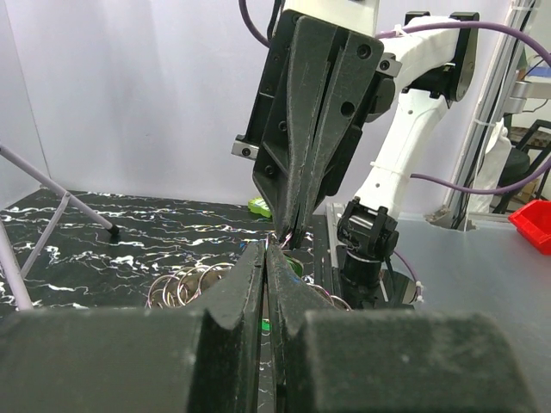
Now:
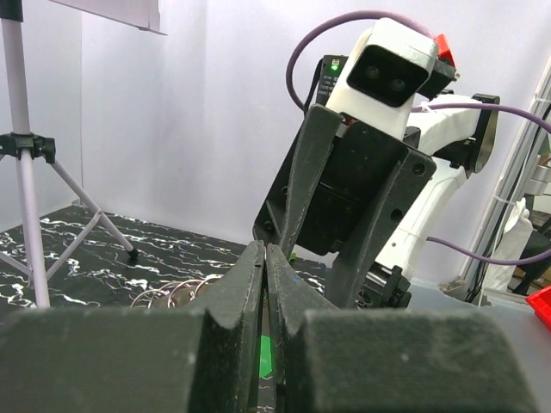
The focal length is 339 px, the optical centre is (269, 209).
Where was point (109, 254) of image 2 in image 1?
[89, 234]
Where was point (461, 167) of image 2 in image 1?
[442, 96]
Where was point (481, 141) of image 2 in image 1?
[461, 65]
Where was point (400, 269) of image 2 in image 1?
[386, 209]
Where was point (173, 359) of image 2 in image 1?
on the gripper
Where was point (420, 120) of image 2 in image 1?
[395, 46]
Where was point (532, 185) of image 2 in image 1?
[511, 103]
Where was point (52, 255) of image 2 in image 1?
[28, 245]
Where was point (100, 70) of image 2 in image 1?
[34, 34]
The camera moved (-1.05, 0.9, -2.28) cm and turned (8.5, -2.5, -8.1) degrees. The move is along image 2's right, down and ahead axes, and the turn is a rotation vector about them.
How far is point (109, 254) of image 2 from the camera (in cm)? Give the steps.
Match in image 1: (89, 234)
Lens distortion: small
Corrected for the turn = (89, 234) rotated by (-8.5, 2.5, 8.1) degrees = (100, 259)
Parallax in x = 100 − 109 = -9 px, too small to triangulate
Depth by eye ≈ 71.0 cm
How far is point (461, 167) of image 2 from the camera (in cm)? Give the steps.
Match in image 1: (442, 96)
Lens distortion: small
Corrected for the turn = (442, 96) rotated by (-8.5, 2.5, 8.1) degrees = (466, 173)
Parallax in y = 173 − 167 = 6 px, too small to triangulate
Depth by eye ≈ 51.1 cm
